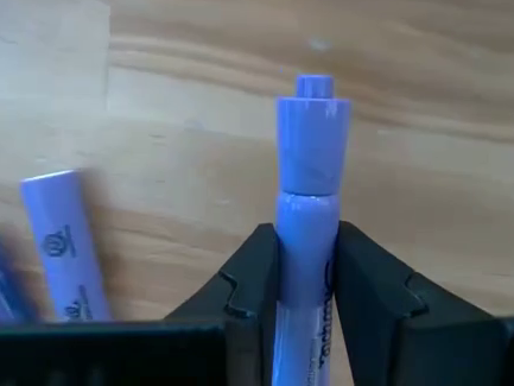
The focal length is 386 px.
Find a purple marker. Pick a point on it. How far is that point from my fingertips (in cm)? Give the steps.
Where the fingertips would meet: pixel (308, 238), depth ≈ 10.9 cm
Purple marker: pixel (308, 197), depth ≈ 9.2 cm
Ahead = object depth - fingertip depth = 9.2 - 10.9 = -1.7 cm
Right of the fingertips ≈ -0.2 cm
Down from the fingertips ≈ -1.3 cm
Straight-line distance = √(ahead² + right² + down²) = √((-1.7)² + (-0.2)² + (-1.3)²) = 2.1 cm
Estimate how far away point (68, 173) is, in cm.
13.7
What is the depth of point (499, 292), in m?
0.129
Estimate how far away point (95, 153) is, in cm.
14.4
